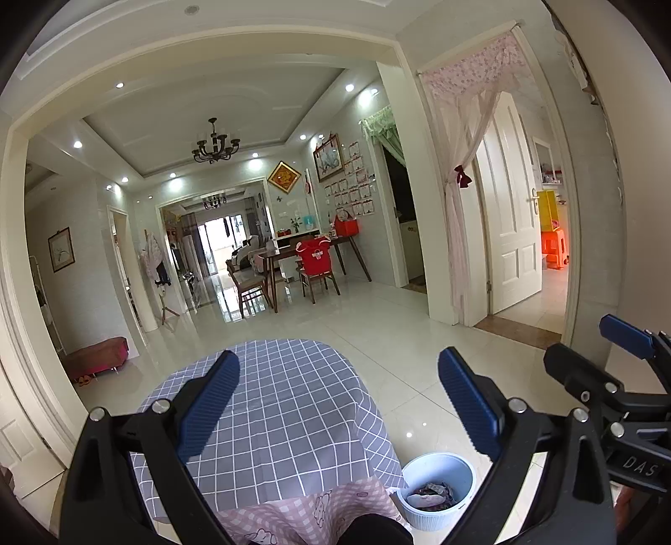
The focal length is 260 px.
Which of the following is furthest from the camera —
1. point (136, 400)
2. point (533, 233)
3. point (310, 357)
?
point (533, 233)

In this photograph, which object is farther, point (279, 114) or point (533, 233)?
point (279, 114)

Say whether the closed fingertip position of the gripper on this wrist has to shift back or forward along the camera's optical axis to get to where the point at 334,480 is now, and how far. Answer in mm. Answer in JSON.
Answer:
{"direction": "forward", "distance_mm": 138}

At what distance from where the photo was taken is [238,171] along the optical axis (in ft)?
13.360

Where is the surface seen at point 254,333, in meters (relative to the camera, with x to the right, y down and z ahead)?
(-0.864, 0.563, 2.557)

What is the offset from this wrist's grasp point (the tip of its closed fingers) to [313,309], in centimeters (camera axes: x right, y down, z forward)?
(-28.0, 30.2, 277.7)

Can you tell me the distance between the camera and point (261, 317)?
3.006m

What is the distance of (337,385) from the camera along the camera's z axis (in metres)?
0.458

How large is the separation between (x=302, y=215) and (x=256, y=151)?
144.1 centimetres

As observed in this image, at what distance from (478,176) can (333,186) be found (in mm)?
2483

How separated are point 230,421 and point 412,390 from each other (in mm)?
1118

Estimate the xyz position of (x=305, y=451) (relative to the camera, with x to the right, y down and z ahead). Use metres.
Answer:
(-0.045, 0.245, 0.308)

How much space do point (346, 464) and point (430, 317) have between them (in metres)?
1.936

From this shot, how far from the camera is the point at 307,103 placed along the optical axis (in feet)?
9.219

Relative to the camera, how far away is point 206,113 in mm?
2366

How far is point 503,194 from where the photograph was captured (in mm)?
1640

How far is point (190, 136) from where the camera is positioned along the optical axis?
2780 mm

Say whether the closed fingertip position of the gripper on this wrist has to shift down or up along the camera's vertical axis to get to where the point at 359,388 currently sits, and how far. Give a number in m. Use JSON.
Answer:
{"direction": "down", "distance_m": 0.163}

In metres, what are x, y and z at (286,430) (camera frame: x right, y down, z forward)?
(-0.082, 0.239, 0.355)

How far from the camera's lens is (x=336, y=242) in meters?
3.499

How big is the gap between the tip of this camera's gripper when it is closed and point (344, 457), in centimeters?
27.7

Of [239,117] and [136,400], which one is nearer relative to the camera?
[136,400]

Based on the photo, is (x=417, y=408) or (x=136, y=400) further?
(x=136, y=400)

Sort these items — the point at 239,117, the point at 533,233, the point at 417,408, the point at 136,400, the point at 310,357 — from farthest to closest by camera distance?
the point at 239,117
the point at 533,233
the point at 136,400
the point at 417,408
the point at 310,357

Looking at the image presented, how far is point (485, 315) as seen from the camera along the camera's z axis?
1.810 metres

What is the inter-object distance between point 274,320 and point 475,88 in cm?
285.7

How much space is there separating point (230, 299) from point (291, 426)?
4068mm
